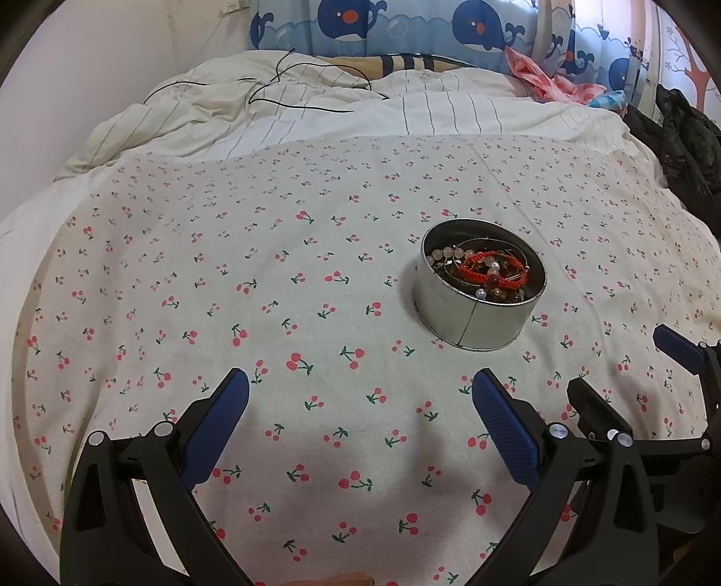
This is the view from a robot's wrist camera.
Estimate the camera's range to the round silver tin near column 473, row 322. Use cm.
Around 16.7 cm
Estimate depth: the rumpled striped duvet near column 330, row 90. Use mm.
Around 597 mm
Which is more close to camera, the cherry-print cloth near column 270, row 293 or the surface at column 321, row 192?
The cherry-print cloth near column 270, row 293
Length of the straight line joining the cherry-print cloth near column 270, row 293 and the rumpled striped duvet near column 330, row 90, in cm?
Around 66.2 cm
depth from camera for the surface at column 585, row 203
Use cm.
Around 27.9 cm
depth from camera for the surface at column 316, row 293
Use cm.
Around 21.7 cm
